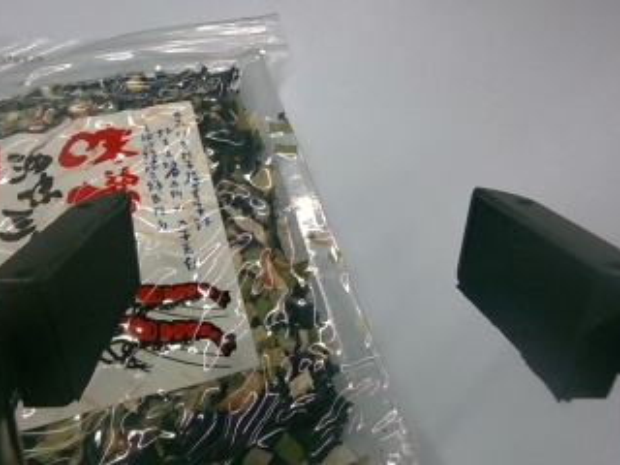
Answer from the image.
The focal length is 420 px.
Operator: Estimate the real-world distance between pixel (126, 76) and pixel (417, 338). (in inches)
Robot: 6.7 in.
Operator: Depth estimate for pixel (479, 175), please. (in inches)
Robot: 7.5 in.
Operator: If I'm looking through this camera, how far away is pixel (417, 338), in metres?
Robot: 0.148 m.
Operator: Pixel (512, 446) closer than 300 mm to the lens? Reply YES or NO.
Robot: YES.
